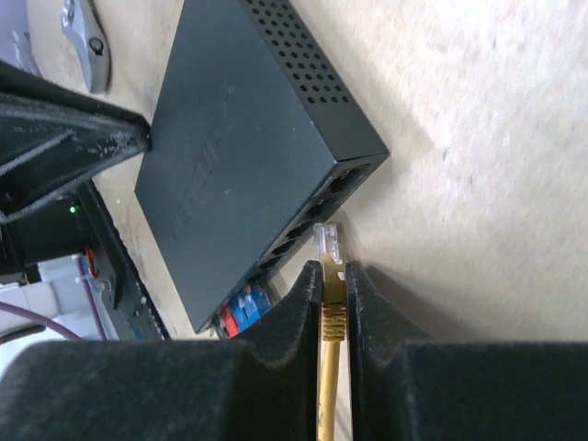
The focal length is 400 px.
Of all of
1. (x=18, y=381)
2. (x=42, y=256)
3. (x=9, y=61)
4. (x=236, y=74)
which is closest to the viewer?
(x=18, y=381)

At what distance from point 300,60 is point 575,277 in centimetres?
10.3

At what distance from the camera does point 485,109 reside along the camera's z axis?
0.331ft

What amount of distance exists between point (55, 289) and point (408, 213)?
2.909 ft

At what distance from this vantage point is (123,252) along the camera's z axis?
40.9cm

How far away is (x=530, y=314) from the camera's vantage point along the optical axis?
102 millimetres

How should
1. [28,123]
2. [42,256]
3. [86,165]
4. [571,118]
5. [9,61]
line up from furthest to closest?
[9,61] > [42,256] > [86,165] > [28,123] > [571,118]

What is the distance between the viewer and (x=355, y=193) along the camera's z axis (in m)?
0.145

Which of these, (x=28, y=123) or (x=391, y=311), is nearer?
(x=391, y=311)

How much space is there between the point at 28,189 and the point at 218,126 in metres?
0.123

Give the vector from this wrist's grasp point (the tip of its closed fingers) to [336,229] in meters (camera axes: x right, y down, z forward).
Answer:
(0.002, -0.025, 0.008)

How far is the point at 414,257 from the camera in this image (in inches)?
5.10

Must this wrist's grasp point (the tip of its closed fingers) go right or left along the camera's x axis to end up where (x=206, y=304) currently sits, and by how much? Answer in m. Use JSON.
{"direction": "left", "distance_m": 0.058}

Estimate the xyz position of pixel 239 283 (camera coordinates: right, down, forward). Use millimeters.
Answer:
(-23, 27, 176)

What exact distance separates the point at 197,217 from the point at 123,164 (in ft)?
0.633

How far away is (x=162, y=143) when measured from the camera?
0.210 meters

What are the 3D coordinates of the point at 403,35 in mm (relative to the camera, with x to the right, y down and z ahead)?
(33, -55, 116)

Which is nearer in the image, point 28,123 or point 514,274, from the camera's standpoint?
point 514,274

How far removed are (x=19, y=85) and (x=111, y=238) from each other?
23.8 centimetres

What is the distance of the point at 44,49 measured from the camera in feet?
1.622

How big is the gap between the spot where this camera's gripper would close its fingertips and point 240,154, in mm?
63

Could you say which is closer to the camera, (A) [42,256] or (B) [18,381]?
(B) [18,381]

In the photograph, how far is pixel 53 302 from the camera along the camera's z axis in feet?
2.699

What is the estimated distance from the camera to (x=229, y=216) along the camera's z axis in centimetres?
16.9

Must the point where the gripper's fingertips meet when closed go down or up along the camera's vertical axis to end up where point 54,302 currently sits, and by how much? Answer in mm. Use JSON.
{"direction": "down", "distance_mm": 132}

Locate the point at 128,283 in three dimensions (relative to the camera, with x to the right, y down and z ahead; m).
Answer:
(-0.161, 0.062, 0.410)

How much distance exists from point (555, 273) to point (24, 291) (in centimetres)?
91.7
